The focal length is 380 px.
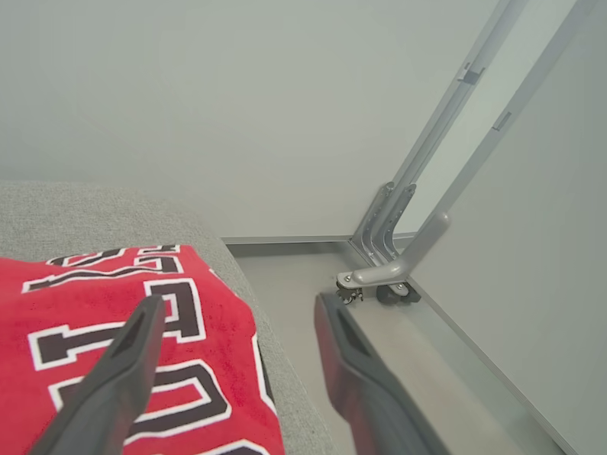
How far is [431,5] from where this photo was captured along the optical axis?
0.663 meters

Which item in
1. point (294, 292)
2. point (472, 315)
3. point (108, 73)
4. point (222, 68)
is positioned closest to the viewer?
point (108, 73)

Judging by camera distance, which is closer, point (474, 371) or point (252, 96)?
point (252, 96)

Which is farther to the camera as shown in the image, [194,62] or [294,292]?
[294,292]

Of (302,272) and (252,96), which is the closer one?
(252,96)

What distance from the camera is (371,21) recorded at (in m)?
0.632

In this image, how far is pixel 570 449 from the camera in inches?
23.59

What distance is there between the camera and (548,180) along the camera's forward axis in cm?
63.5

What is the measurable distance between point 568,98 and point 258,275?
581 mm

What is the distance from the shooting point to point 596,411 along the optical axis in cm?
57.5

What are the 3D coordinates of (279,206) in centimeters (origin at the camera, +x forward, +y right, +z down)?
(78.5, -5.2, -4.2)

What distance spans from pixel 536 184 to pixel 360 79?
32.0 cm

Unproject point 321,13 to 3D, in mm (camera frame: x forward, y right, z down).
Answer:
(588, 22, -306)

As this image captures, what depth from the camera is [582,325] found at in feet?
1.947

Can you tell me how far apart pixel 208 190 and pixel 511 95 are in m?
0.545

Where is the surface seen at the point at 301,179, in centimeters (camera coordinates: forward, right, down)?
(76.7, -0.6, -9.3)

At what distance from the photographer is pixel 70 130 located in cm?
50.4

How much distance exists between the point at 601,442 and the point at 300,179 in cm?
62.4

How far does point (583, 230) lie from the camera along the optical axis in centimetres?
59.9

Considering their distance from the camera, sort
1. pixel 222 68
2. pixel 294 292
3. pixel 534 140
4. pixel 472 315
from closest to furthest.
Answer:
pixel 222 68 < pixel 534 140 < pixel 472 315 < pixel 294 292

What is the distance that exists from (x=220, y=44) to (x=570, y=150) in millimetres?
520

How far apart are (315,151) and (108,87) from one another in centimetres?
37.7

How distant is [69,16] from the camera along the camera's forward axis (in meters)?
0.432
